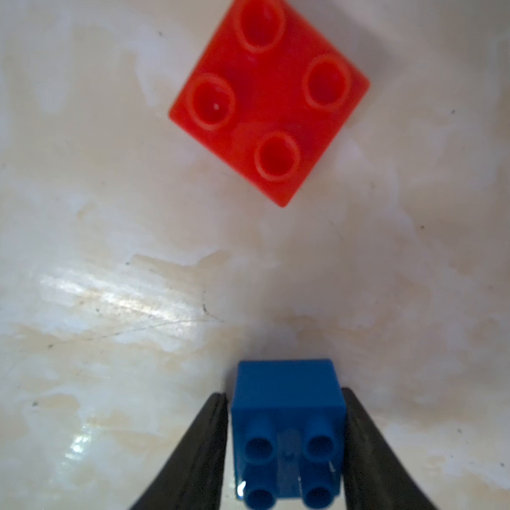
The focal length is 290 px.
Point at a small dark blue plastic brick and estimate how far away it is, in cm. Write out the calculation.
Pixel: (287, 402)
Edge pixels: (233, 436), (344, 433)
Span in the image = √((344 - 233)² + (436 - 433)²) = 111 px
Real span ≈ 3.1 cm
Depth = focal length × real span / span in the image = 290 × 3.1 / 111 = 8.1 cm
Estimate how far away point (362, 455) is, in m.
0.074
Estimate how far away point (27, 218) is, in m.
0.084
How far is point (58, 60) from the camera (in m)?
0.076
